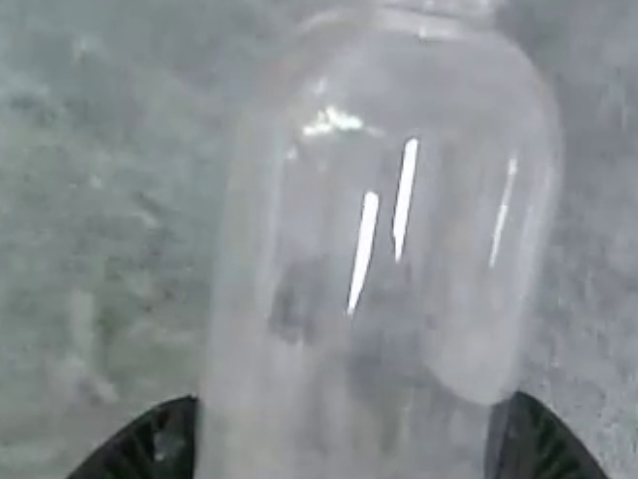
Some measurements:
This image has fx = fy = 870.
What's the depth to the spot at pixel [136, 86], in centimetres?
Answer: Looks like 21.3 centimetres.
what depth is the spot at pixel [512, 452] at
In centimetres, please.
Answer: The depth is 12.0 centimetres.
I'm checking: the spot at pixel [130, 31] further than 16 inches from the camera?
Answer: no
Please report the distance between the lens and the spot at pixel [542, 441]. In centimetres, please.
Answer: About 12.0 centimetres.
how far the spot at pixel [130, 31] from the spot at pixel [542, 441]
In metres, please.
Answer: It's about 0.142 metres.
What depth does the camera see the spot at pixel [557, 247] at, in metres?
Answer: Maybe 0.246 metres.
